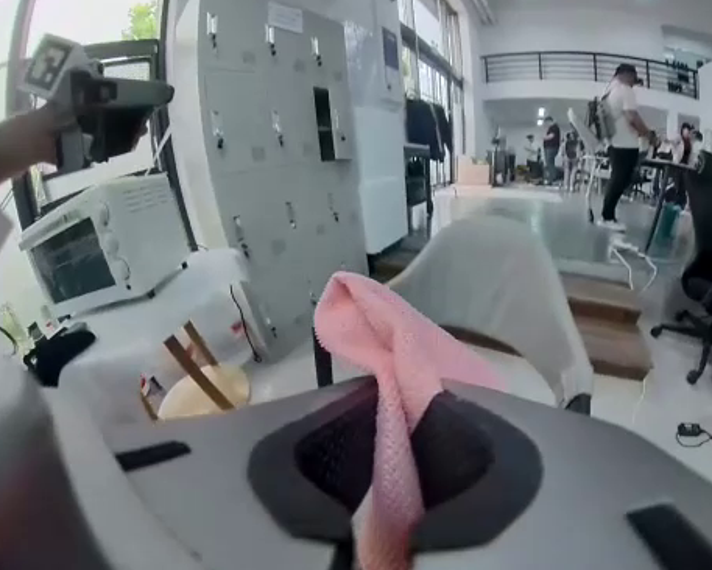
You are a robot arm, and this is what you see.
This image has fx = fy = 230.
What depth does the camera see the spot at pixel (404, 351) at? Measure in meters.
0.098

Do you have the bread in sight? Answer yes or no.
no

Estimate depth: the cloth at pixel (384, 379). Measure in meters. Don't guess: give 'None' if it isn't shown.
0.098

